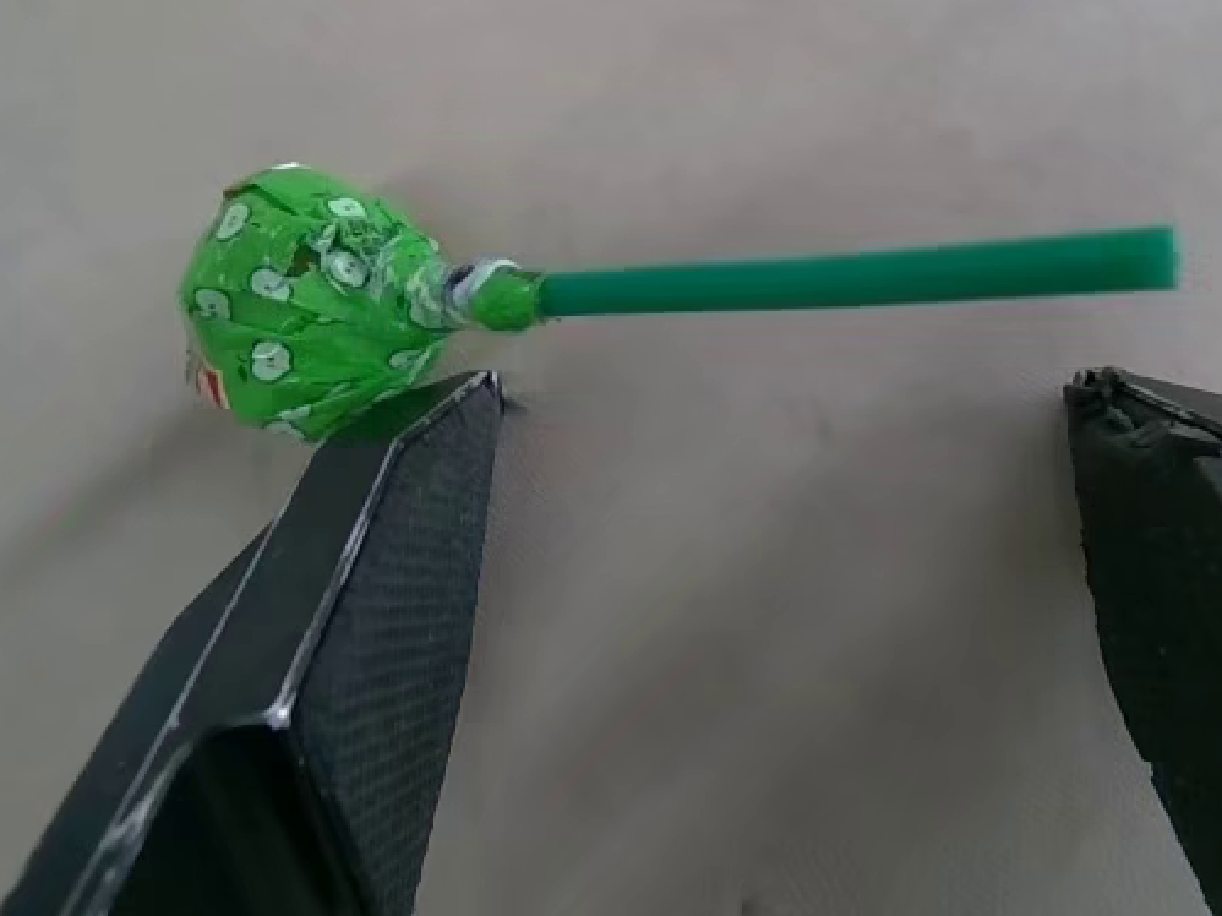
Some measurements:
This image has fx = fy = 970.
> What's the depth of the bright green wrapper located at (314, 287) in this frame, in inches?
3.8 in
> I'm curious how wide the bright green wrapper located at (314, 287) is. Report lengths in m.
0.027 m
